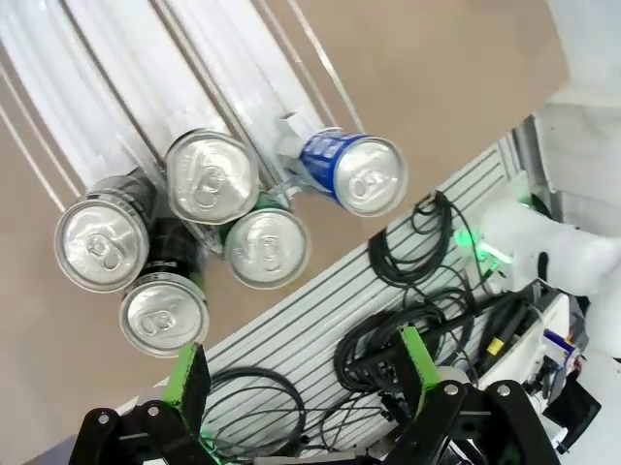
(1) 3.4 inches of clearance, enough for the blue Pocari Sweat can? Answer yes or no.
Solution: Yes.
(2) How far from the camera would you say the blue Pocari Sweat can is? (in inches)
Solution: About 8.3 inches.
